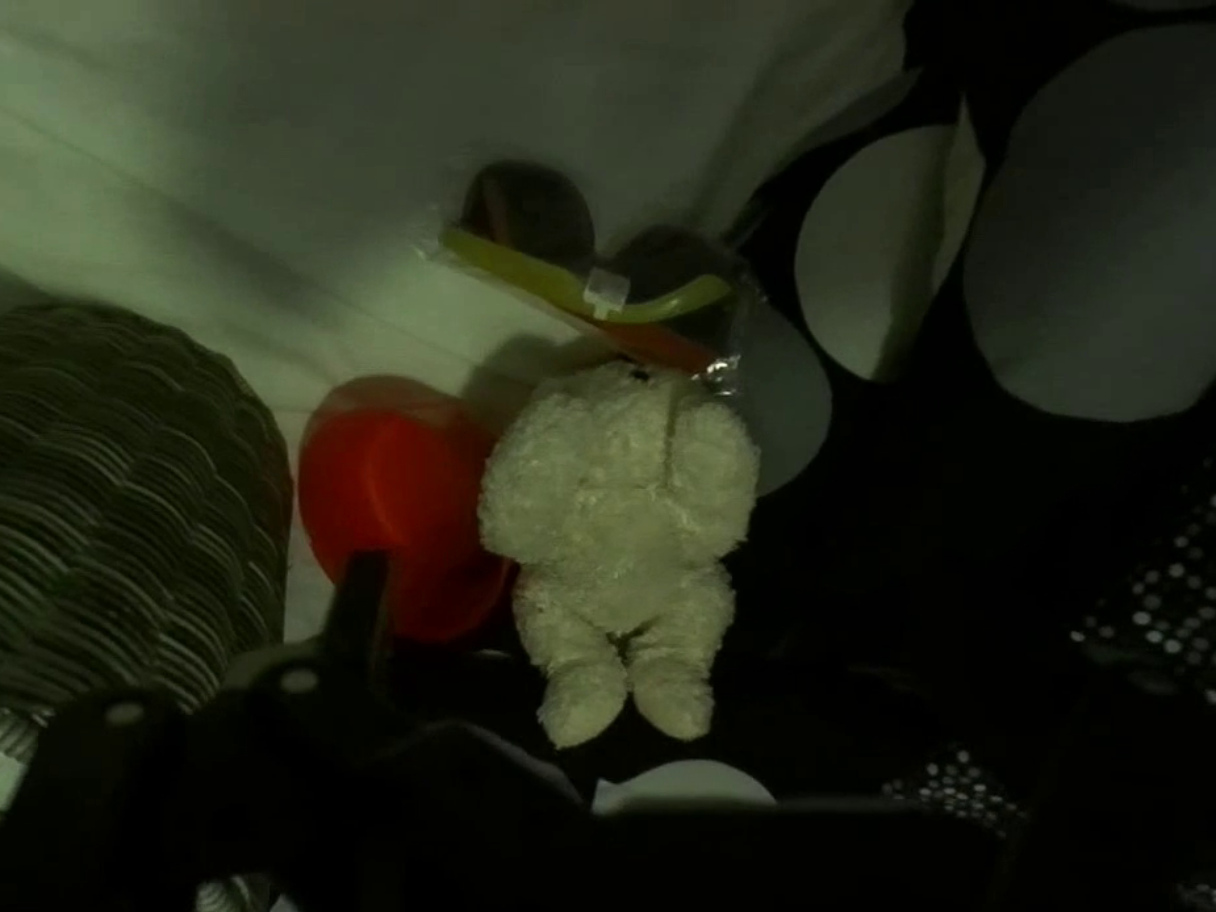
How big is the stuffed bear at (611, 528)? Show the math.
Real span ≈ 17.7 cm
Opposite edges: (569, 747), (643, 366)
Apparent span = √((643 − 569)² + (747 − 366)²) = 388 px
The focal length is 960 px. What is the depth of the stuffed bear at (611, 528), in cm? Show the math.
Distance from the camera = focal length × real span ÷ apparent span = 960 × 17.7 ÷ 388 = 43.8 cm
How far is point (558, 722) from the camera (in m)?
0.44
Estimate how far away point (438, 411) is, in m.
0.47
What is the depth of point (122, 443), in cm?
34.9
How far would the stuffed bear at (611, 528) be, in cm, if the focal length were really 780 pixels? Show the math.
Distance from the camera = focal length × real span ÷ apparent span = 780 × 17.7 ÷ 388 = 35.6 cm
